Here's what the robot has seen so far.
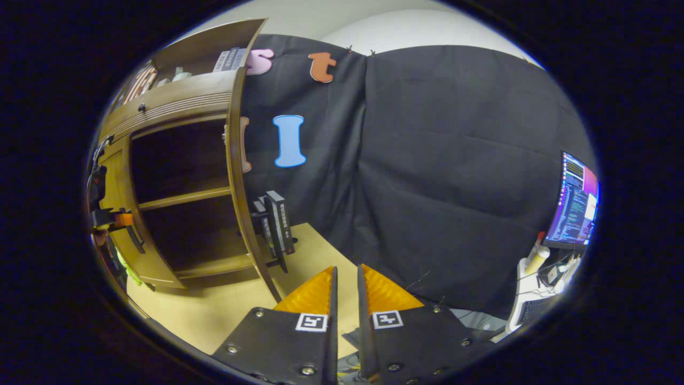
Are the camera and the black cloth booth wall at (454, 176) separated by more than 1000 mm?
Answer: No
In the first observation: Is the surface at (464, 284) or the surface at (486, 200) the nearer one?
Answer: surface at (486, 200)
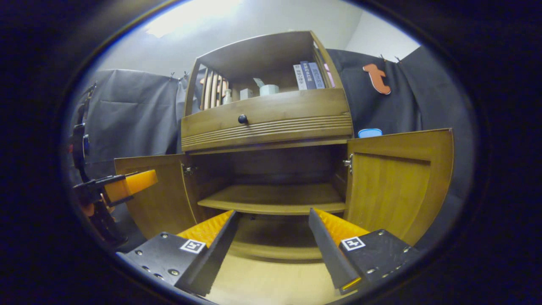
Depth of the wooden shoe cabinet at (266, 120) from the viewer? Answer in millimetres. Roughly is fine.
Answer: 321
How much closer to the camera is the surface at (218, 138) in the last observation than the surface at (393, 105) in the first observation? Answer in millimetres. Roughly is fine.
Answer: 393
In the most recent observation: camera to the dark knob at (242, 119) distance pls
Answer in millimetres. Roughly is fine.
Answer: 312
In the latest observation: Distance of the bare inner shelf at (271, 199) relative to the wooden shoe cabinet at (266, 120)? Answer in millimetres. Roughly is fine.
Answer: 304
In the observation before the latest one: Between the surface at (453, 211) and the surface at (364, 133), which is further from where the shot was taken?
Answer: surface at (364, 133)
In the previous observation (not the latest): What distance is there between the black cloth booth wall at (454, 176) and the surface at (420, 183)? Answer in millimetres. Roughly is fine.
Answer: 169
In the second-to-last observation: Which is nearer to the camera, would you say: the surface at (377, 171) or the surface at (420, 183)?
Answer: surface at (420, 183)
